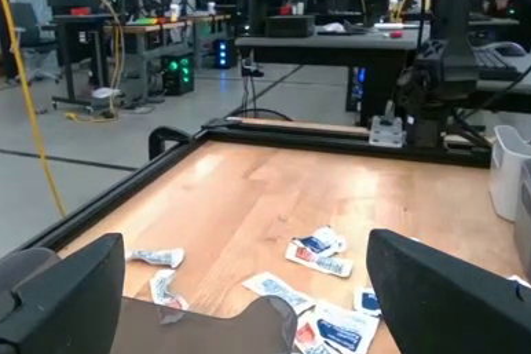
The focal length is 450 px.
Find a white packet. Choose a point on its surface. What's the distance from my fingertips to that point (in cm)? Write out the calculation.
Where the fingertips would meet: at (243, 246), depth ≈ 11.0 cm
White packet: at (263, 283), depth ≈ 40.1 cm
Forward = object depth - fingertip depth = 40.1 - 11.0 = 29.1 cm
Right of the fingertips ≈ 4.5 cm
Down from the fingertips ≈ 8.4 cm
Distance = √(forward² + right² + down²) = √(29.1² + 4.5² + 8.4²) = 30.6 cm
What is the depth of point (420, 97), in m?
0.665
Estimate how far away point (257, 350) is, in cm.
32.2
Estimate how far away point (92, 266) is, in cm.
8.6
